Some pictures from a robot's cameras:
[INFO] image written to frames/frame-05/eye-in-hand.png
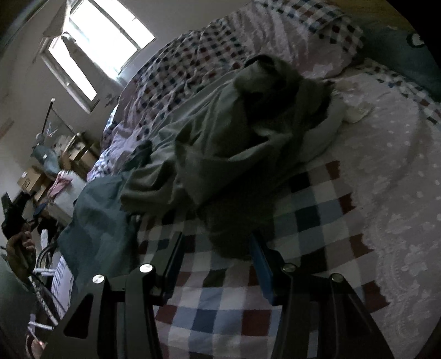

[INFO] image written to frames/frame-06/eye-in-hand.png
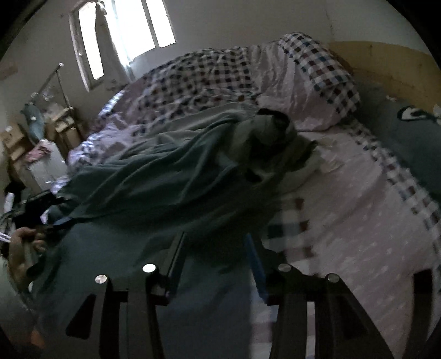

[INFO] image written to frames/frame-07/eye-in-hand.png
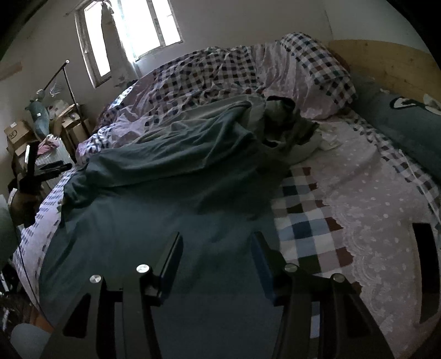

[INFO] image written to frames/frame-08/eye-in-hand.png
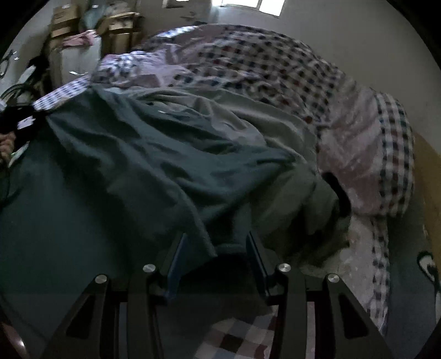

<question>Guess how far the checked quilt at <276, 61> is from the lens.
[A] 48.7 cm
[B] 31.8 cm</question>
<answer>[A] 48.7 cm</answer>
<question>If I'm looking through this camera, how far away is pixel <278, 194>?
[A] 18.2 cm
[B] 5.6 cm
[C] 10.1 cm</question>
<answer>[A] 18.2 cm</answer>
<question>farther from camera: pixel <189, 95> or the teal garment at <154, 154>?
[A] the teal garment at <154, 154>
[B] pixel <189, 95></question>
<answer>[B] pixel <189, 95></answer>
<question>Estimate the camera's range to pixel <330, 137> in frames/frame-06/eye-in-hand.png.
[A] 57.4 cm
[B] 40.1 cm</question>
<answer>[B] 40.1 cm</answer>
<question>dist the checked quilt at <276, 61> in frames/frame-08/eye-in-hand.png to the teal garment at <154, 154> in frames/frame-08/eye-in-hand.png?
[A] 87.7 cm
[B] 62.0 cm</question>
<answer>[B] 62.0 cm</answer>
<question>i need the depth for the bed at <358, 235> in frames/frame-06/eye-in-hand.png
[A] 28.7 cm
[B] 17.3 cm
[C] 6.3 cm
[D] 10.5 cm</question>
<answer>[B] 17.3 cm</answer>
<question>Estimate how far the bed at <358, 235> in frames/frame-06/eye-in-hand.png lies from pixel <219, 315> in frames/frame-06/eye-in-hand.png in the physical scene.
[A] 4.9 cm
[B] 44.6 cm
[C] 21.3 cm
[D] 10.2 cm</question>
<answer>[C] 21.3 cm</answer>
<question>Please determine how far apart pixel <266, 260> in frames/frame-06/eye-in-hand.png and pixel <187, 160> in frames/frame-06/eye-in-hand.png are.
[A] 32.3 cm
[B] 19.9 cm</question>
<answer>[B] 19.9 cm</answer>
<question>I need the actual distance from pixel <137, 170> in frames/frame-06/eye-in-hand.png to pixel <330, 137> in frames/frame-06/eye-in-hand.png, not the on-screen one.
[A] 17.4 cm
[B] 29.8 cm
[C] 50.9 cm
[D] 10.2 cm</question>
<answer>[C] 50.9 cm</answer>
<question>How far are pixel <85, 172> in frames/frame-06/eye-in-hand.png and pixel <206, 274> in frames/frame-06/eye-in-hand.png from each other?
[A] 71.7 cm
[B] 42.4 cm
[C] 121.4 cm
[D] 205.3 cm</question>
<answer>[B] 42.4 cm</answer>
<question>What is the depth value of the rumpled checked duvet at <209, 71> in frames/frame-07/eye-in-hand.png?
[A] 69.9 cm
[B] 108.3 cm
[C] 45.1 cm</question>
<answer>[A] 69.9 cm</answer>
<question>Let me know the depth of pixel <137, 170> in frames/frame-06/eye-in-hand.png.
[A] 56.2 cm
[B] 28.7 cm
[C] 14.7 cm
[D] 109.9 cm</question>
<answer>[B] 28.7 cm</answer>
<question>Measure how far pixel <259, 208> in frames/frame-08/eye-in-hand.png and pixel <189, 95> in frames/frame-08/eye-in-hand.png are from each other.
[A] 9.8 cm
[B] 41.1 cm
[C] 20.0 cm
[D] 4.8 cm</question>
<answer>[B] 41.1 cm</answer>
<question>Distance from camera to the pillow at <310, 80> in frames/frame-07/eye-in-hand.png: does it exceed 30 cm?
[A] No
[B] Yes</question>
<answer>[B] Yes</answer>
